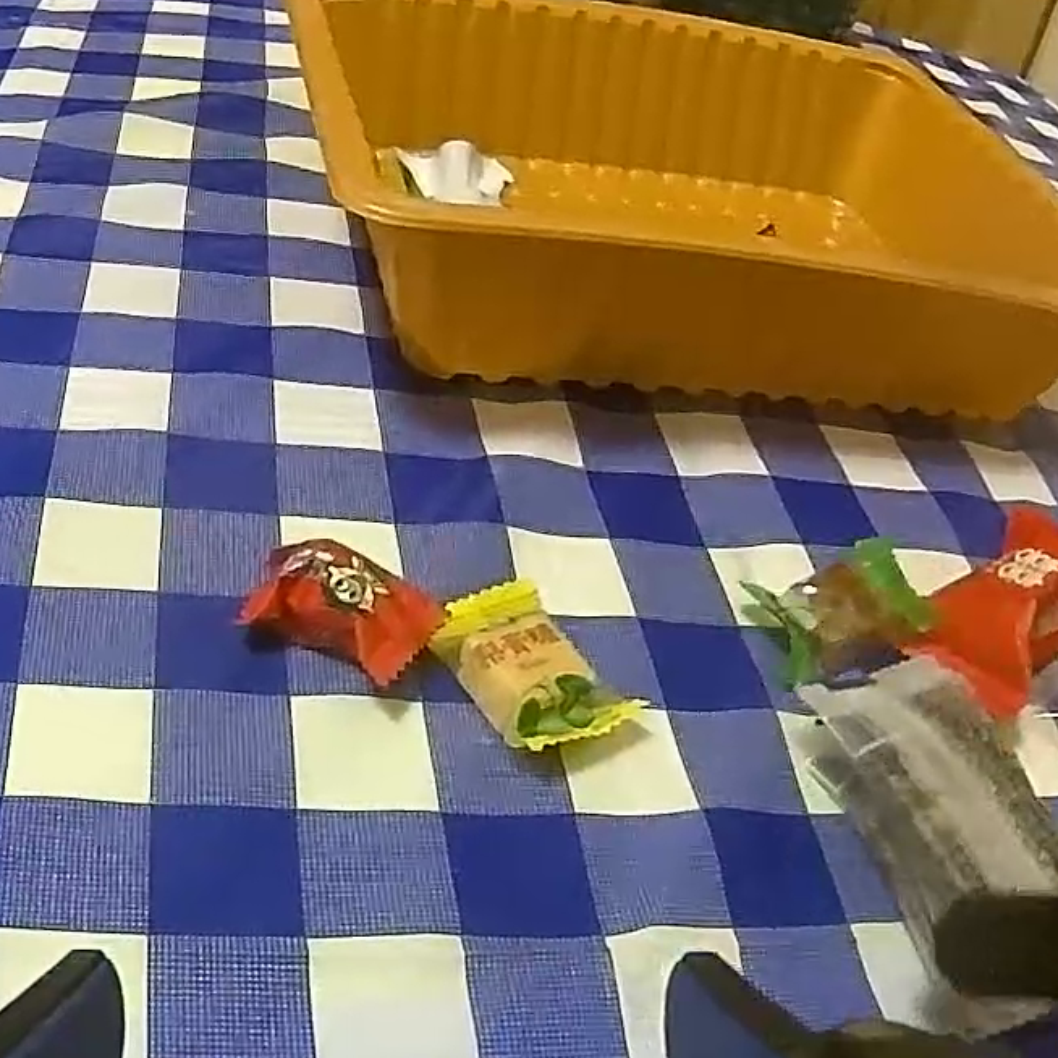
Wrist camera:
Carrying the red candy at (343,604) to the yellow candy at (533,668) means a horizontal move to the right in the frame.
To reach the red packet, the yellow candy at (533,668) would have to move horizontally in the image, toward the right.
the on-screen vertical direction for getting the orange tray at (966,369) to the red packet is down
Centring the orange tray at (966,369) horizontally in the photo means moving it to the left.
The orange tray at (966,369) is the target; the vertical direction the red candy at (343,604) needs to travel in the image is up.
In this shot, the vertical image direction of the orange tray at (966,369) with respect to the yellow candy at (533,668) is up.
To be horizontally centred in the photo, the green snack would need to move left.
